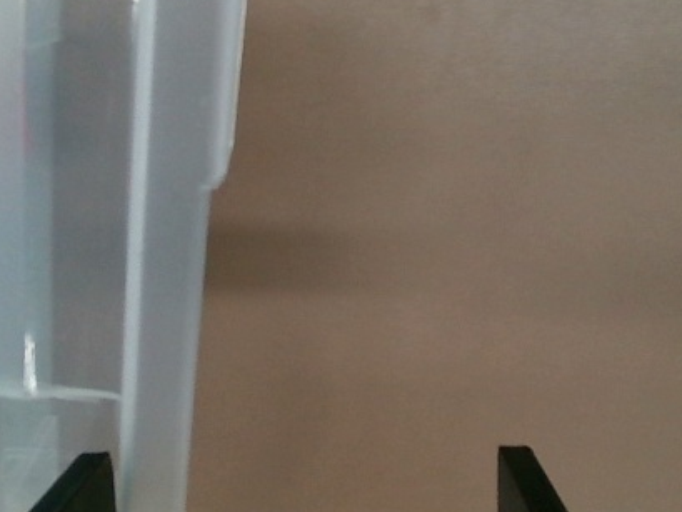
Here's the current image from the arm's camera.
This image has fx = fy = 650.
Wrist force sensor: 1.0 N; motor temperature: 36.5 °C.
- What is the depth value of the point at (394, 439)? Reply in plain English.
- Roughly 0.343 m from the viewpoint.
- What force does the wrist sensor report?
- The wrist sensor reports a force of 1.0 N.
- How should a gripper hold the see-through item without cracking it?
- Grip its wall gently.
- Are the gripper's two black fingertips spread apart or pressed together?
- The two fingertips are spread apart.
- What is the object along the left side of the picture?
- It is a clear plastic container.
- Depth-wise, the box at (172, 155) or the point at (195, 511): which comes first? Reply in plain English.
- That's the box at (172, 155).
